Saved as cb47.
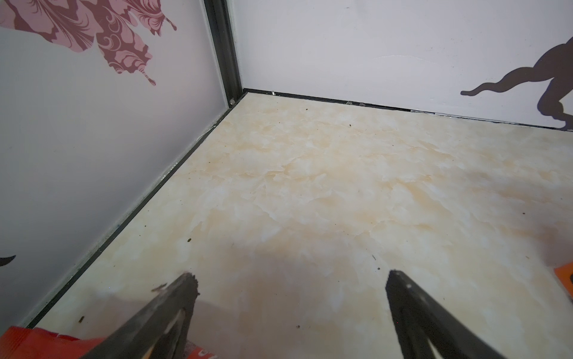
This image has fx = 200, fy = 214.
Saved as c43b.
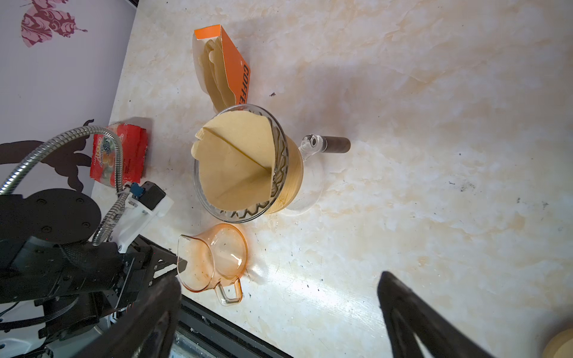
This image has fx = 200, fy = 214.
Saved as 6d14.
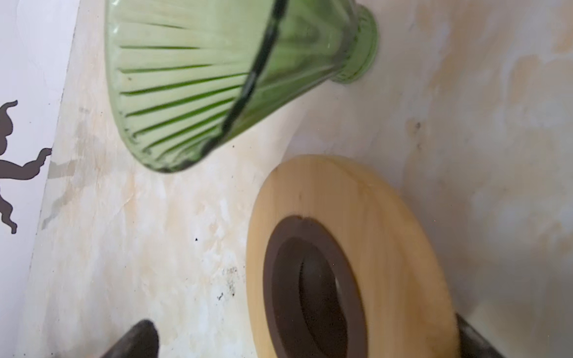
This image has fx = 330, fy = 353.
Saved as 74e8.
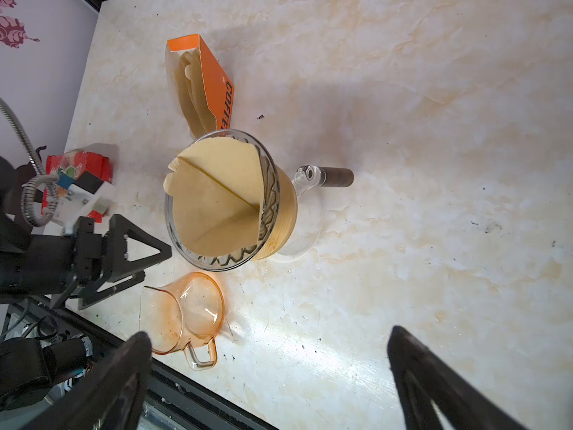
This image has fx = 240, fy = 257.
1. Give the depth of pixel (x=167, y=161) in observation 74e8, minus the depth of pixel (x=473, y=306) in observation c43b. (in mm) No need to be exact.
197 millimeters.
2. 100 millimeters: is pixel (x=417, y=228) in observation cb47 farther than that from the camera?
Yes.
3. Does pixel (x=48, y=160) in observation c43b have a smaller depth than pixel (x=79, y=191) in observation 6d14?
No.
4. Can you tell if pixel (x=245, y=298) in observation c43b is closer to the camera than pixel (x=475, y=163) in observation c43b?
No.
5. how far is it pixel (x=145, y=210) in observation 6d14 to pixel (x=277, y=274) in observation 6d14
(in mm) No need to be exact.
Approx. 193 millimeters.
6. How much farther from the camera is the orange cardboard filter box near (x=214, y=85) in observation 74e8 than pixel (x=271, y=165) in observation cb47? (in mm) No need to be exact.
66 millimeters.
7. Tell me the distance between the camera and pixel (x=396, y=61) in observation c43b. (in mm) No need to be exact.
Approx. 321 millimeters.
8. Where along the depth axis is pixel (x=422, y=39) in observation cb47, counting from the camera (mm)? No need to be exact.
Approx. 341 millimeters.
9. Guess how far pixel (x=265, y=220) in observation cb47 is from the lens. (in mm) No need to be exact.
Approx. 221 millimeters.
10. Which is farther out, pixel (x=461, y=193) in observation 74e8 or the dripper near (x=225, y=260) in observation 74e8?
Pixel (x=461, y=193) in observation 74e8.
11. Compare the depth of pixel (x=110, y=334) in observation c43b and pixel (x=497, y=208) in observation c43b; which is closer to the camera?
Pixel (x=110, y=334) in observation c43b.
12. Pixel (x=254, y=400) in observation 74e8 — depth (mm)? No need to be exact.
Approx. 349 millimeters.
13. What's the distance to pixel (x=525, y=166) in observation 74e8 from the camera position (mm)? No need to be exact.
Approx. 285 millimeters.
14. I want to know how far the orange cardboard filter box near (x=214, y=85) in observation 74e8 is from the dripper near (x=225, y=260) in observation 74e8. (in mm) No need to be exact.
Approx. 278 millimeters.
